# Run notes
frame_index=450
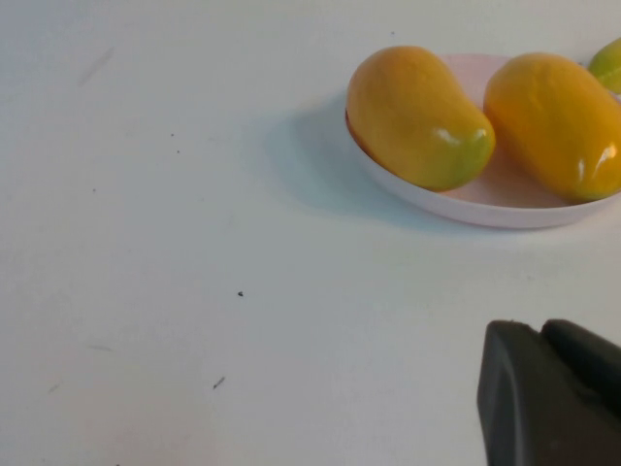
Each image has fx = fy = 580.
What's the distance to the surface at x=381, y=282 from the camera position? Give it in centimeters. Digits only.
29.2
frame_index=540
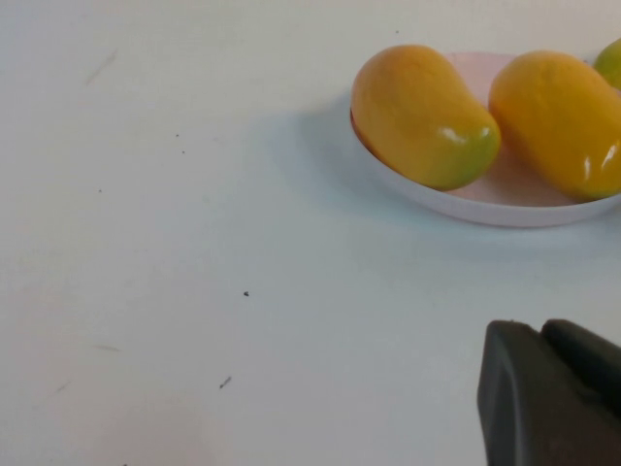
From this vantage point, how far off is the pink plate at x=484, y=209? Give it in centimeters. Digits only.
30.4
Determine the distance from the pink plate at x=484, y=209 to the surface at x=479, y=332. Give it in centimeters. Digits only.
7.0
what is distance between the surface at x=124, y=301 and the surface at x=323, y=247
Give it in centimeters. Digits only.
10.3
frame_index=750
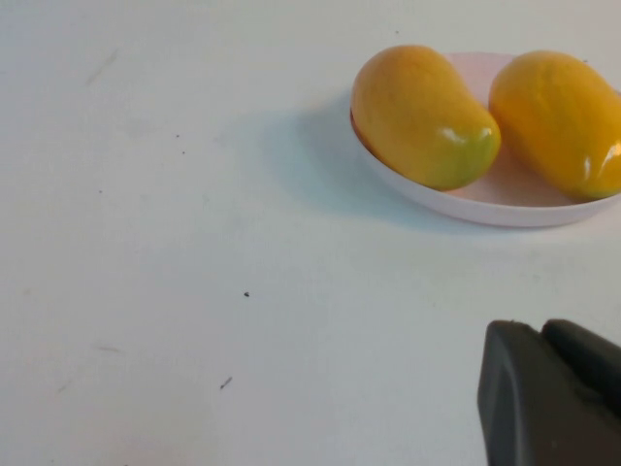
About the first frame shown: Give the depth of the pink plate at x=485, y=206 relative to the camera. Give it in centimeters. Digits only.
30.1
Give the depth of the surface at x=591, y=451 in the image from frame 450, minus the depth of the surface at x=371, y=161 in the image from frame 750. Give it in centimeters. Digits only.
-26.3
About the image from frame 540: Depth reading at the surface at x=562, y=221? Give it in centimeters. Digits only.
31.0
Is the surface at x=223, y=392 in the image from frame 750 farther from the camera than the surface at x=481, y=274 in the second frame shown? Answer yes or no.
No.
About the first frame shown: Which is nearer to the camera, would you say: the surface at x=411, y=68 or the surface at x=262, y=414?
surface at x=262, y=414
